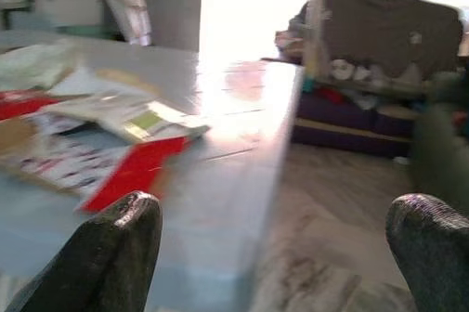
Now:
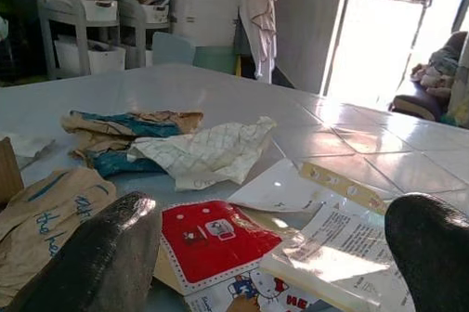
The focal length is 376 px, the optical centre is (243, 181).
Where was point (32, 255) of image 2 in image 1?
out of view
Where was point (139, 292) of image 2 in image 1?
on the gripper
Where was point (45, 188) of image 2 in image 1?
out of view
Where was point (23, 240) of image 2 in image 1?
out of view
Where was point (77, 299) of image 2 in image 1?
on the gripper
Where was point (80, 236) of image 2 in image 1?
on the gripper
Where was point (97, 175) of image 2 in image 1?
out of view
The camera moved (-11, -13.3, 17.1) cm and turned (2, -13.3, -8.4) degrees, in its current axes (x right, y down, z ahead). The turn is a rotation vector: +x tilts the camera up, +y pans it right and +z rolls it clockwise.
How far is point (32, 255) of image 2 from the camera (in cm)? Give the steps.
Same point in image 1: out of view, so can't triangulate
Depth: about 20.3 cm
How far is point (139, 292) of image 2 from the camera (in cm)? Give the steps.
Same point in image 1: it moves with the camera, so can't triangulate
Depth: about 8.5 cm
